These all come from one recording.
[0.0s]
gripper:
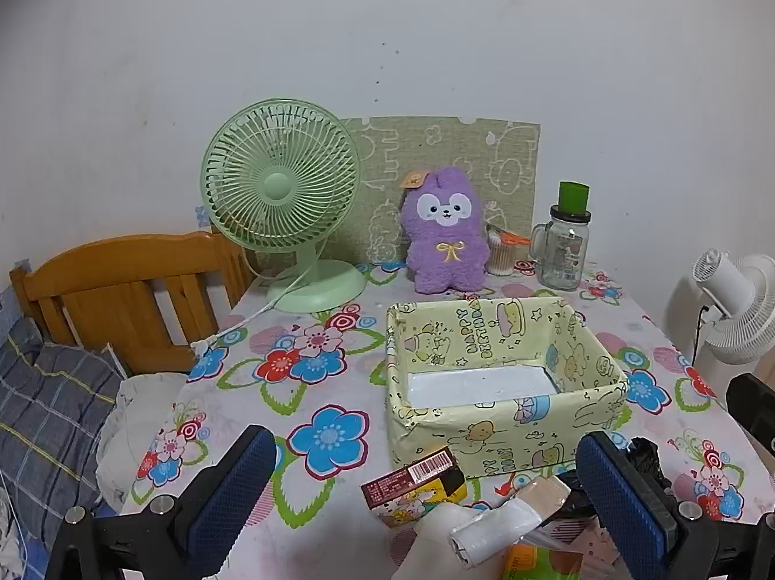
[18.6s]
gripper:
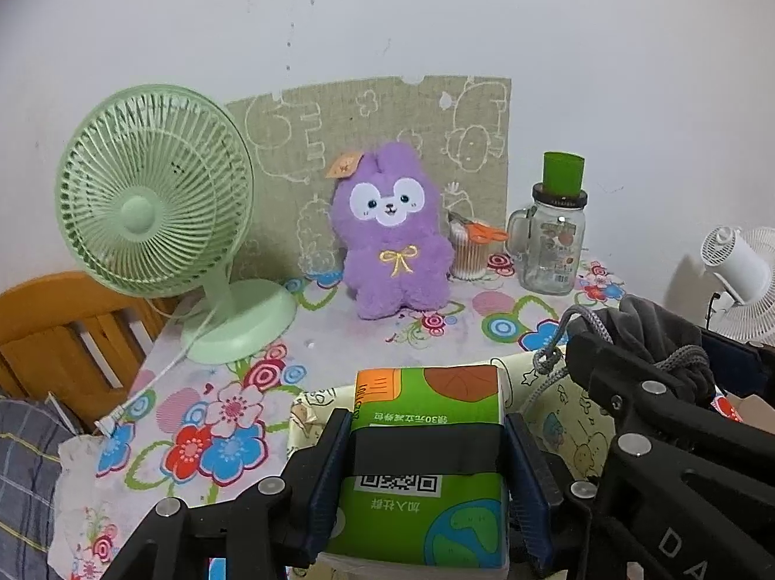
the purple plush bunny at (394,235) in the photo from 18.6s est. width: 13 cm
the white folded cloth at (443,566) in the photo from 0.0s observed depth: 21 cm
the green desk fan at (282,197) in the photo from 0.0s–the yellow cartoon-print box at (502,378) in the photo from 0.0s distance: 35 cm
